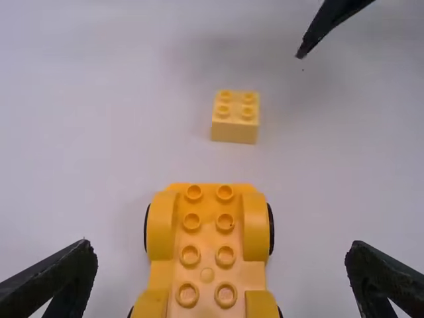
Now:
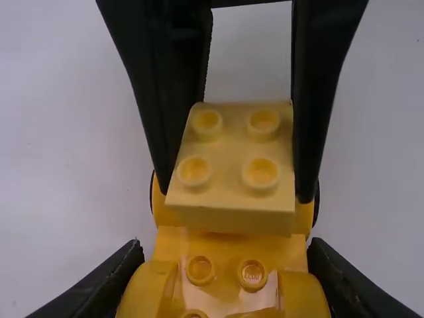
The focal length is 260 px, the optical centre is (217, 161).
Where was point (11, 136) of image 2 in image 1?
[28, 142]
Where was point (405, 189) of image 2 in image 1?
[342, 238]
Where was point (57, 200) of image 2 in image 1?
[63, 206]
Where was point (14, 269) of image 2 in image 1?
[20, 260]
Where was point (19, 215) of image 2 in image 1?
[29, 215]
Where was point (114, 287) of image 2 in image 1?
on the gripper
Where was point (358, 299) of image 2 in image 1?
on the gripper
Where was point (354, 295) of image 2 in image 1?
on the gripper
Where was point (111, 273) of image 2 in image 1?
on the gripper
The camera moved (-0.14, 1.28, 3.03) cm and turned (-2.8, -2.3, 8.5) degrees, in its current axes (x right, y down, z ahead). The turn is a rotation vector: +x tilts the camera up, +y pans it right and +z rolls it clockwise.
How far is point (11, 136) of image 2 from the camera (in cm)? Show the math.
Match in image 1: (28, 142)
Lens distortion: small
With the camera's turn undone = (28, 142) rotated by (2.8, 2.3, -8.5) degrees = (41, 157)
Shift in x = 41 - 11 = 30 px
Pixels from centre = 41 - 217 = -176 px
Depth = (focal length * move right - pixels from centre * move ahead) / shift = (260 * (-0.14) - (-176) * 3.03) / 30 = (-36.4 - (-533.28)) / 30 = 496.88 / 30 = 16.6 cm
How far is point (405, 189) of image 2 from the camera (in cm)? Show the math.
Match in image 1: (342, 238)
Lens distortion: small
With the camera's turn undone = (342, 238) rotated by (2.8, 2.3, -8.5) degrees = (363, 206)
Shift in x = 363 - 405 = -42 px
Pixels from centre = 363 - 217 = 146 px
Depth = (focal length * move right - pixels from centre * move ahead) / shift = (260 * (-0.14) - 146 * 3.03) / (-42) = (-36.4 - 442.38) / (-42) = -478.78 / (-42) = 11.4 cm
